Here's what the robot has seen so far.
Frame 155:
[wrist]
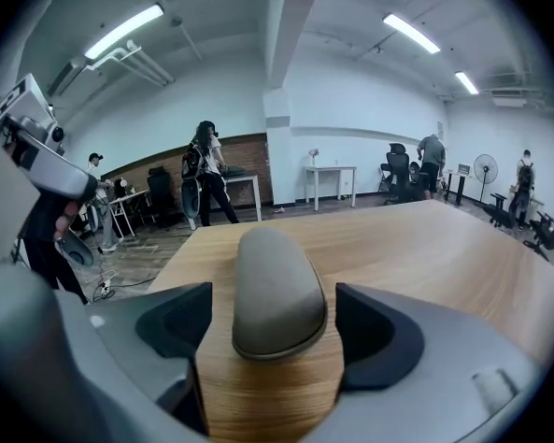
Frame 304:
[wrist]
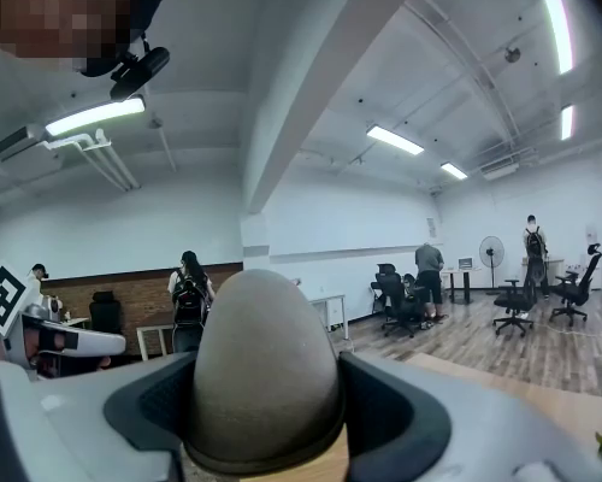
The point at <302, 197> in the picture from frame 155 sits 2.80 m from the camera.
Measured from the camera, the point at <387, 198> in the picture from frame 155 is 2.69 m away.
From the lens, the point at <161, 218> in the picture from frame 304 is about 2.21 m away.
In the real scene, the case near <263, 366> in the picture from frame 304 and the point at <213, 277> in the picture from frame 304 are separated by 2.77 m, point to point.
